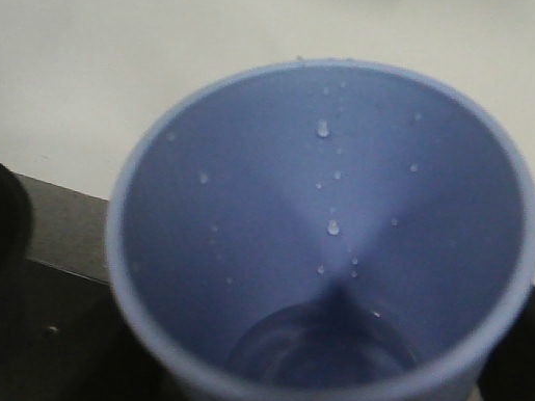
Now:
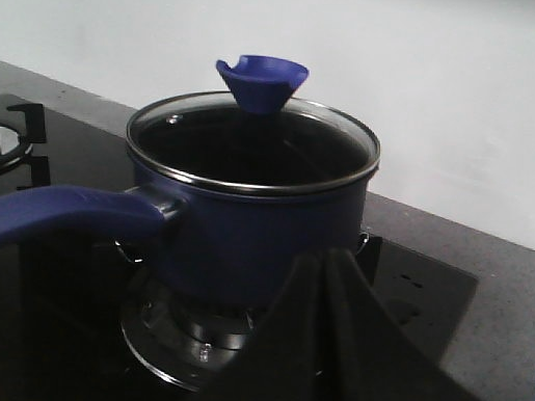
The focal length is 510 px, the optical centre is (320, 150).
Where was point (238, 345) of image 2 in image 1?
out of view
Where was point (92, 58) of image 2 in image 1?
out of view
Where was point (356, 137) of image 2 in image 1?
out of view
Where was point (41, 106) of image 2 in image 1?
out of view
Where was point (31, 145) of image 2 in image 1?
out of view
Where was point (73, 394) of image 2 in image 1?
out of view
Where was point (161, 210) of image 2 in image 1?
out of view
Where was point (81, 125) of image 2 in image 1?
out of view
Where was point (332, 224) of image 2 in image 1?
out of view
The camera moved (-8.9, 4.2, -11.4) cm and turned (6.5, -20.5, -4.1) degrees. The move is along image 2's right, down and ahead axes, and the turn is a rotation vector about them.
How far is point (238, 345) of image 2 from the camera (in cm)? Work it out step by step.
In image 1: out of view, so can't triangulate
Estimated depth ≈ 33.7 cm
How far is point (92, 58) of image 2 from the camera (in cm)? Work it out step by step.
In image 1: out of view, so can't triangulate
Estimated depth ≈ 81.5 cm
